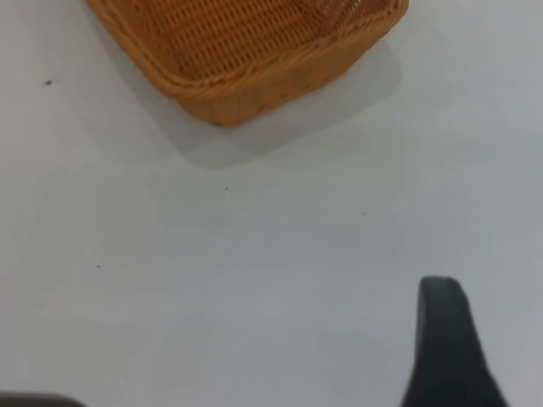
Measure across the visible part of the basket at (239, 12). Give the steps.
Real span: about 20.3 cm
Edge pixels: (101, 21), (398, 21)
Span in pixels = 398 - 101 = 297 px
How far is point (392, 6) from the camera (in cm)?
43.7
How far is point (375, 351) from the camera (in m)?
0.410
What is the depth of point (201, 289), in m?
0.424
